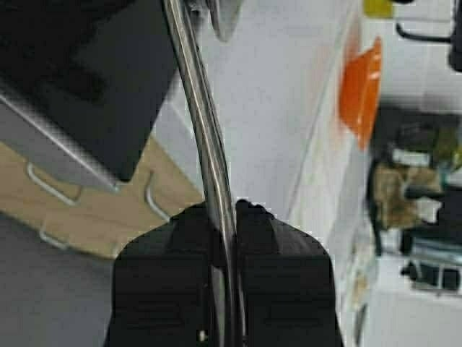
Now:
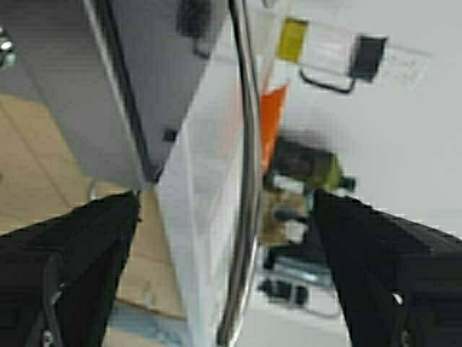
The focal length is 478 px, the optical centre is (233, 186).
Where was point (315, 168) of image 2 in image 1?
[440, 137]
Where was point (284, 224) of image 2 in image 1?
[417, 203]
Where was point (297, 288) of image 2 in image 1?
[446, 270]
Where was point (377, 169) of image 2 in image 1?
out of view
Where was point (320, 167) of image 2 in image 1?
[447, 134]
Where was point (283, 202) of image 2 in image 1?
[410, 179]
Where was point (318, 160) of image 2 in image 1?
[444, 127]
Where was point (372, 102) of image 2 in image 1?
out of view
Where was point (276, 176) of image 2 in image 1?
[396, 151]
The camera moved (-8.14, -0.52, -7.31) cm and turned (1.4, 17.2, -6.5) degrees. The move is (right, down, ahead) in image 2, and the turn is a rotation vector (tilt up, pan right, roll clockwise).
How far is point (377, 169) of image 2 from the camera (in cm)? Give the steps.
In image 1: out of view, so can't triangulate
Estimated depth ≈ 143.3 cm
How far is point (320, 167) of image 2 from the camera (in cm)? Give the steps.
In image 1: (447, 134)
Lens distortion: small
Corrected for the turn = (447, 134) rotated by (-1.4, -17.2, 6.5) degrees = (294, 164)
Shift in x = 294 - 320 = -26 px
Pixels from centre = 294 - 233 = 61 px
Depth = (focal length * move right - pixels from centre * move ahead) / shift = (478 * (-8.14) - 61 * (-7.31)) / (-26) = (-3890.92 - (-445.91)) / (-26) = -3445.01 / (-26) = 132.5 cm
